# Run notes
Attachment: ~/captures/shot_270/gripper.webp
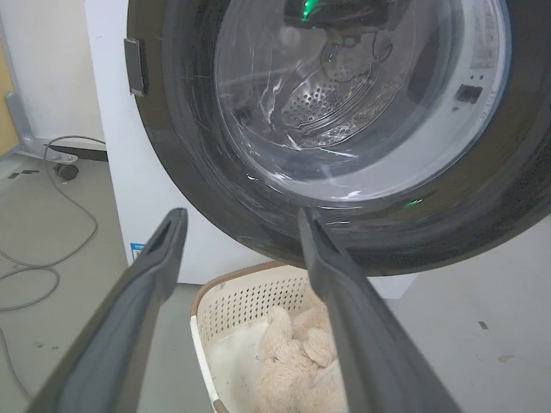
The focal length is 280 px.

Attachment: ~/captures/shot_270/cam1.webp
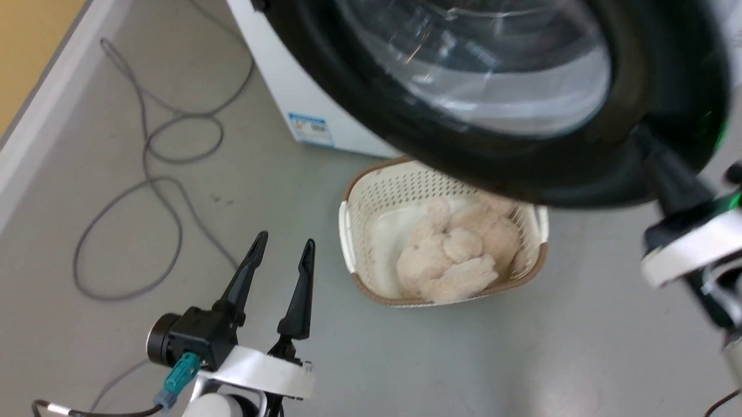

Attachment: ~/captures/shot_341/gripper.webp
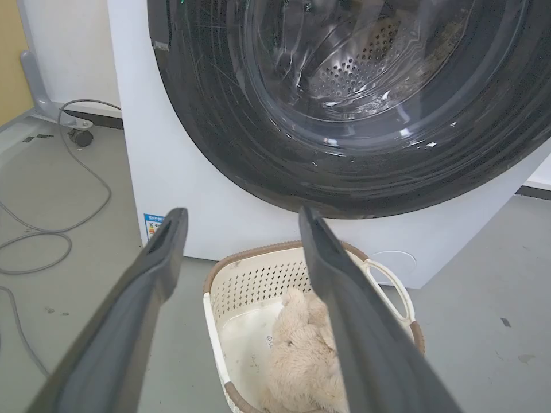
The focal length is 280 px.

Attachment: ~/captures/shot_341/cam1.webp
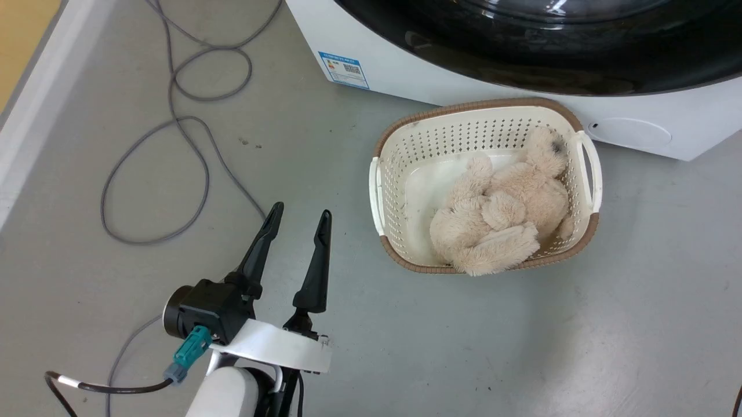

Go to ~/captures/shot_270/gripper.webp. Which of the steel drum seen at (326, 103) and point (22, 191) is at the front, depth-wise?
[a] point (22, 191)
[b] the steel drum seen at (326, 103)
[b] the steel drum seen at (326, 103)
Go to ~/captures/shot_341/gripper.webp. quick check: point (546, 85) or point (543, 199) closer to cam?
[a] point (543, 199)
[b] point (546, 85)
[b] point (546, 85)
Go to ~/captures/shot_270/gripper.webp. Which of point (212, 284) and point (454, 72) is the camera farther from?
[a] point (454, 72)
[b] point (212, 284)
[b] point (212, 284)
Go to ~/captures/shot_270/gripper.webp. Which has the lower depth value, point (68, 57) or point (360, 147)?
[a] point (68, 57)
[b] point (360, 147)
[b] point (360, 147)
